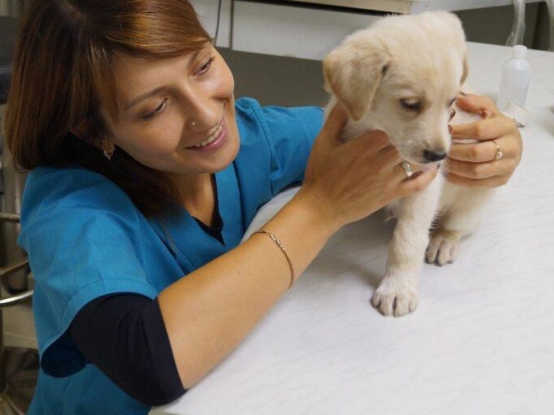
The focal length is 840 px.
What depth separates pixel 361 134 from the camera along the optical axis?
43.3 inches

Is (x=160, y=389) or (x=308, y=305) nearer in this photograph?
(x=160, y=389)

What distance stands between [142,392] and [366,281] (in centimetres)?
36

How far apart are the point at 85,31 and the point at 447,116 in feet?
1.50

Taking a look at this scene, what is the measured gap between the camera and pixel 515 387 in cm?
89

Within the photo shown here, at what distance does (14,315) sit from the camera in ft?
7.92

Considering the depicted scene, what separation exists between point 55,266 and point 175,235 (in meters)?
0.24

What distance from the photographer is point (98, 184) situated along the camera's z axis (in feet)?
3.41

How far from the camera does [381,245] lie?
1180 mm

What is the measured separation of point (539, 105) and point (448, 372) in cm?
84

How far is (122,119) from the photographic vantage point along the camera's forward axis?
1.00 meters

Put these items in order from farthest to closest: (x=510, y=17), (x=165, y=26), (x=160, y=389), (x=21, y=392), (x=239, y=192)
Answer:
(x=510, y=17)
(x=21, y=392)
(x=239, y=192)
(x=165, y=26)
(x=160, y=389)

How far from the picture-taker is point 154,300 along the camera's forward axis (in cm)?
91

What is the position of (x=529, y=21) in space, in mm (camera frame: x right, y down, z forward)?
(735, -543, 2439)

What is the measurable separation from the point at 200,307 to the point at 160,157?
225 mm

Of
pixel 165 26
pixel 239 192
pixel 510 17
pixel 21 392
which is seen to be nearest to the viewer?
pixel 165 26

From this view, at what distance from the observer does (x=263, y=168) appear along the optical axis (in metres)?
1.30

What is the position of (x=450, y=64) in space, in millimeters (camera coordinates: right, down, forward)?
(211, -174, 1016)

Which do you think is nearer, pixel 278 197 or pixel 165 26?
pixel 165 26

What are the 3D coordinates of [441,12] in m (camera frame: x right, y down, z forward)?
(0.22, -0.26, 1.11)

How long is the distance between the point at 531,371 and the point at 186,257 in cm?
48

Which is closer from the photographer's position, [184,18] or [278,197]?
[184,18]

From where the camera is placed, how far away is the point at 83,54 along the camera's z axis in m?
0.96
